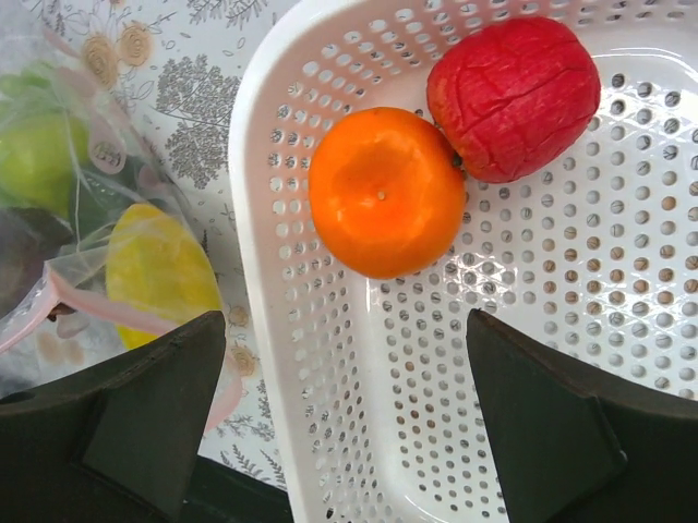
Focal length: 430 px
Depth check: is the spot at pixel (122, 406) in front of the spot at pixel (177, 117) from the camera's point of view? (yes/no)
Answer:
Yes.
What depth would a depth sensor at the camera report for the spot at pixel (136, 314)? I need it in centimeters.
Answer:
~19.6 cm.
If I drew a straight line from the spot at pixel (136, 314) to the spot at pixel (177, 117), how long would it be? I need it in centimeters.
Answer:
~17.3 cm.
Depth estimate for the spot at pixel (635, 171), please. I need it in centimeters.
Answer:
~20.5 cm.
